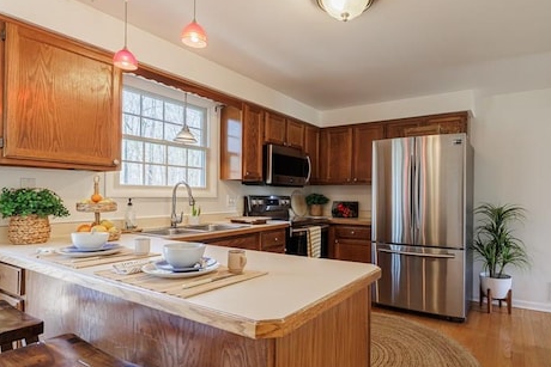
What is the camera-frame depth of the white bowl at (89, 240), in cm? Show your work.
Opposite edges: (71, 239), (108, 239)
True span parallel to the image plane ~ 16.4 cm
Span in pixels = 108 - 71 = 37 px
Focal length ~ 330 px
Depth = focal length * true span / span in pixels = 330 * 16.4 / 37 = 146.3 cm
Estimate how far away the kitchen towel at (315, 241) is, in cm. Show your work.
Opposite edges: (314, 226), (314, 257)
True span parallel to the image plane ~ 35.3 cm
Span in pixels = 257 - 226 = 31 px
Depth = focal length * true span / span in pixels = 330 * 35.3 / 31 = 375.8 cm
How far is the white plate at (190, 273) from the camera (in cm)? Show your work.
Opposite edges: (141, 271), (218, 267)
True span parallel to the image plane ~ 24.3 cm
Span in pixels = sqrt((218 - 141)**2 + (271 - 267)**2) = 77 px
Depth = focal length * true span / span in pixels = 330 * 24.3 / 77 = 104.1 cm
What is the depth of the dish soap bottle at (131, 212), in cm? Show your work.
Opposite edges: (128, 198), (132, 229)
True span parallel to the image plane ~ 25.1 cm
Span in pixels = sqrt((132 - 128)**2 + (229 - 198)**2) = 31 px
Depth = focal length * true span / span in pixels = 330 * 25.1 / 31 = 267.2 cm
